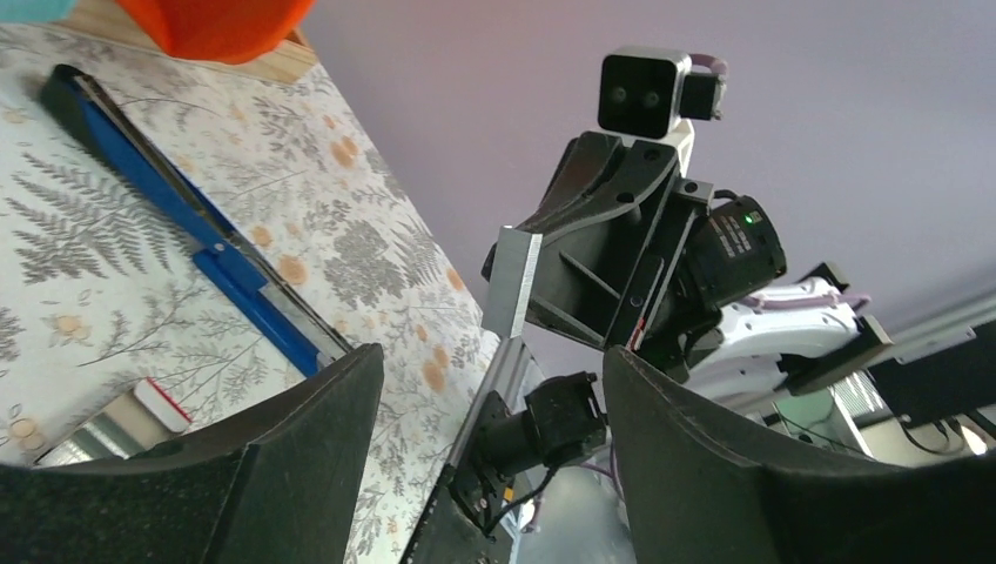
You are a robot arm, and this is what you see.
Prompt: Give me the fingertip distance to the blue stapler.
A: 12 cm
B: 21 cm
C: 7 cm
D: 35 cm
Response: D

